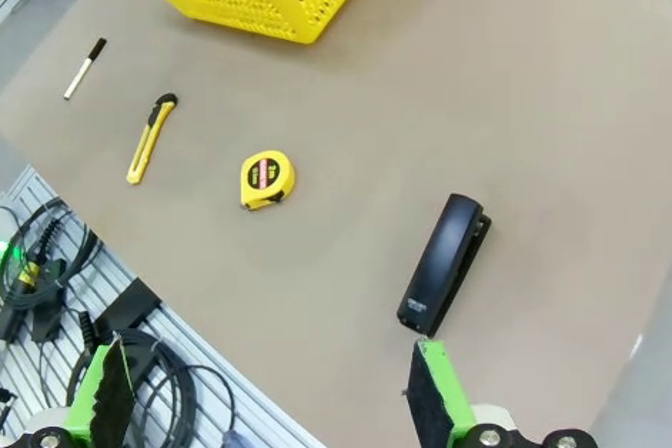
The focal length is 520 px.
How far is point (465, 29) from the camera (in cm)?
54.1
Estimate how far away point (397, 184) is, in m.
0.493
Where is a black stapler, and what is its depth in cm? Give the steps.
Position in the image: (460, 230)
Endpoints: (411, 327), (474, 202)
Apparent size = sqrt((474 - 411)**2 + (327 - 202)**2) = 140 px
Real size ~ 11.2 cm
Depth = focal length * real size / apparent size = 520 * 11.2 / 140 = 41.6 cm
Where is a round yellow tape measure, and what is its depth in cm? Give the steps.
Position in the image: (267, 173)
Endpoints: (242, 186), (293, 169)
Apparent size = sqrt((293 - 242)**2 + (186 - 169)**2) = 54 px
Real size ~ 5.9 cm
Depth = focal length * real size / apparent size = 520 * 5.9 / 54 = 56.8 cm
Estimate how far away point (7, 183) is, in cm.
257.8
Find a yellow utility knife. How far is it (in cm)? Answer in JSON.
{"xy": [166, 102], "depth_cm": 71.0}
